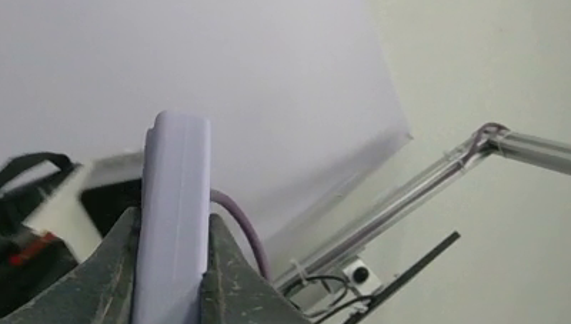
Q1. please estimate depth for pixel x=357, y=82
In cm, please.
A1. The distance between the lens and pixel x=357, y=82 is 100.9 centimetres.

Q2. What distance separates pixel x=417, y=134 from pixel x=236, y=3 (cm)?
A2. The distance of pixel x=417, y=134 from pixel x=236, y=3 is about 44.8 centimetres.

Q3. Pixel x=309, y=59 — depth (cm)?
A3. Seen from the camera, pixel x=309, y=59 lies at a depth of 94.0 centimetres.

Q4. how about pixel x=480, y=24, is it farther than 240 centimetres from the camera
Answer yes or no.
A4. no

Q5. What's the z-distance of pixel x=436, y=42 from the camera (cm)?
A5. Pixel x=436, y=42 is at a depth of 110.5 centimetres.

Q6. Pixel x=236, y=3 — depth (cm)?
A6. Pixel x=236, y=3 is at a depth of 85.0 centimetres.

